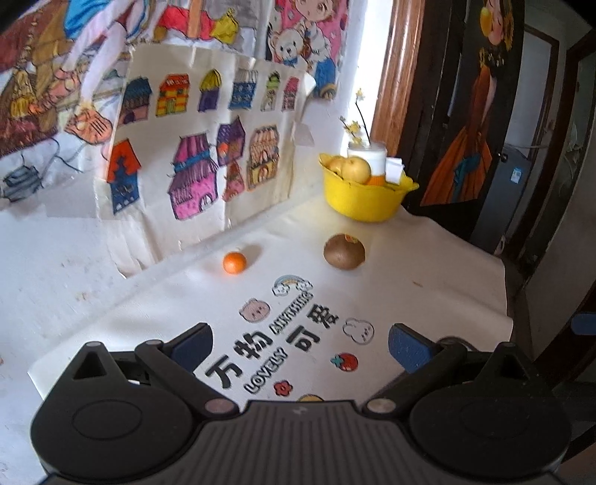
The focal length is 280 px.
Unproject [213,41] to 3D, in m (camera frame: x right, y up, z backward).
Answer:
(-0.105, 0.259, -0.243)

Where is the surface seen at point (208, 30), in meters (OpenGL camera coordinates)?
(-0.108, 0.267, -0.228)

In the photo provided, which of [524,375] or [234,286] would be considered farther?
[234,286]

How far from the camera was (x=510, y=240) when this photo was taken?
6.496 ft

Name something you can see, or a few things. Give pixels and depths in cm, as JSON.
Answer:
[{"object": "brown round fruit", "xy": [344, 251], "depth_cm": 40.9}, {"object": "white desk cloth", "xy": [428, 269], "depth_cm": 46.9}]

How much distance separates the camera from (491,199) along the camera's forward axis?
1.542m

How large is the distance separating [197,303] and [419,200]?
857 millimetres

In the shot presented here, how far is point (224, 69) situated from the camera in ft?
0.900

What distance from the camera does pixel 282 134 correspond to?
0.444 metres

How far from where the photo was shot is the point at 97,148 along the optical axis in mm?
203

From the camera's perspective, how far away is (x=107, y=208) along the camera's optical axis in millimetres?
243

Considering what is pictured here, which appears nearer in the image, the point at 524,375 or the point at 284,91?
the point at 524,375

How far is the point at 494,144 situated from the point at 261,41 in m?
1.283

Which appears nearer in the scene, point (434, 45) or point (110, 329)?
point (110, 329)

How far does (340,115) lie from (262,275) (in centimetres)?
41.8

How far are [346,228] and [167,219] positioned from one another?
34.1 cm

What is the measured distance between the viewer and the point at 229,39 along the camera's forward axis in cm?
25.8

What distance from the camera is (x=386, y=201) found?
0.513 meters
